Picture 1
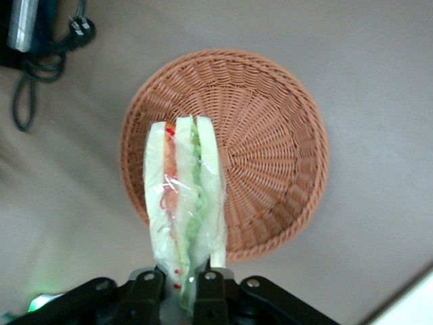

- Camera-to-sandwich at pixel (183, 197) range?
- The sandwich at pixel (183, 197) appears at a camera distance of 126mm.
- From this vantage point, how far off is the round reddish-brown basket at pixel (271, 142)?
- From where the picture was taken, the round reddish-brown basket at pixel (271, 142) is about 379mm away.
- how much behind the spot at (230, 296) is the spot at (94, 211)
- From the camera, the spot at (94, 211) is more distant than the spot at (230, 296) by 364mm.
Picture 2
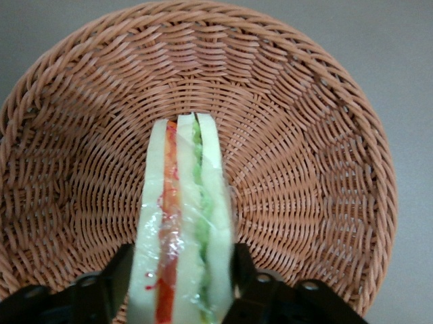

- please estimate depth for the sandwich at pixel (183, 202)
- The distance between the lens and the sandwich at pixel (183, 202) is 153mm.
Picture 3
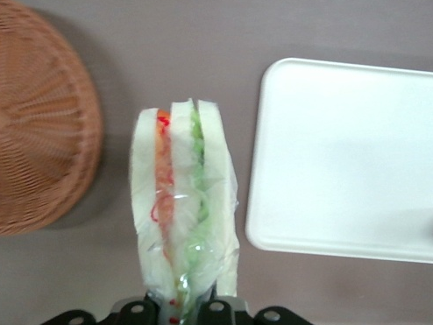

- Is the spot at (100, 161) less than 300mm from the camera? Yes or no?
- No.
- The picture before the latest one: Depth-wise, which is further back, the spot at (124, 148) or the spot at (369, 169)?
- Of the spot at (124, 148) and the spot at (369, 169), the more remote from the camera is the spot at (124, 148).
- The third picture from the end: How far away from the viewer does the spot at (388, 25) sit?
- The estimated depth of the spot at (388, 25) from the camera is 343mm.
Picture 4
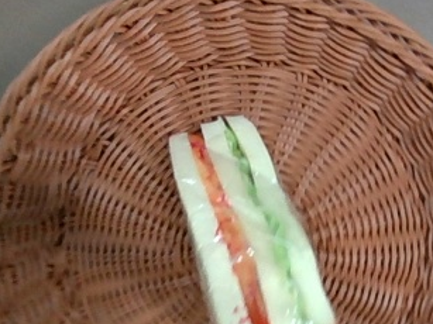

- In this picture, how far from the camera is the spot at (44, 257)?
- The camera is separated from the spot at (44, 257) by 324mm.
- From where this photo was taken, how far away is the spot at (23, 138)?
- In this image, the depth of the spot at (23, 138) is roughly 293mm.
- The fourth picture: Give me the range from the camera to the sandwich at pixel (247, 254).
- Relative to the camera, the sandwich at pixel (247, 254) sits at a depth of 235mm.
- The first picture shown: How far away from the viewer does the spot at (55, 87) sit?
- Looking through the camera, the spot at (55, 87) is about 447mm away.
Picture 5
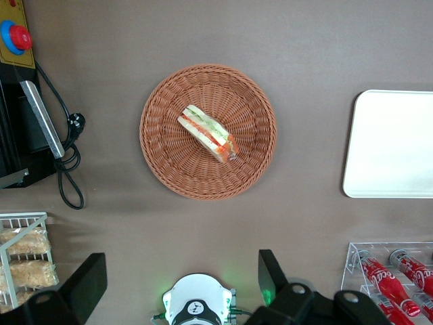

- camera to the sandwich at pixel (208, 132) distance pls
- In camera coordinates, the sandwich at pixel (208, 132) has a depth of 512mm.
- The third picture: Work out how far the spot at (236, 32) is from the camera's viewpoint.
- The distance between the lens and the spot at (236, 32) is 430mm.
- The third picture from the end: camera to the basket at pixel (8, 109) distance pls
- In camera coordinates, the basket at pixel (8, 109) has a depth of 449mm.
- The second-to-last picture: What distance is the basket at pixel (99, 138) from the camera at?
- Seen from the camera, the basket at pixel (99, 138) lies at a depth of 326mm.
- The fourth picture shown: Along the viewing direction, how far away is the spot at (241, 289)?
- The distance from the camera to the spot at (241, 289) is 225mm.
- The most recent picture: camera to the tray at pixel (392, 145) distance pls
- The tray at pixel (392, 145) sits 640mm from the camera.
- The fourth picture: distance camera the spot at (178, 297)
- From the look of it, the spot at (178, 297) is 321mm from the camera.
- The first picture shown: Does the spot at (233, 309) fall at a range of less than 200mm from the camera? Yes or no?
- Yes.
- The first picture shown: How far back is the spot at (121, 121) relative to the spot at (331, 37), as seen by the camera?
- The depth of the spot at (121, 121) exceeds that of the spot at (331, 37) by 78mm.
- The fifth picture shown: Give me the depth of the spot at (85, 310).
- From where the picture was taken, the spot at (85, 310) is about 119mm away.
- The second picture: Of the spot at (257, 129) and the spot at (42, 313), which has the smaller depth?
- Comparing the spot at (257, 129) with the spot at (42, 313), the nearer to the camera is the spot at (42, 313).
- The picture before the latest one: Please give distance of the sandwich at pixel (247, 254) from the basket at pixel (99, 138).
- The actual distance between the sandwich at pixel (247, 254) and the basket at pixel (99, 138) is close to 132mm.
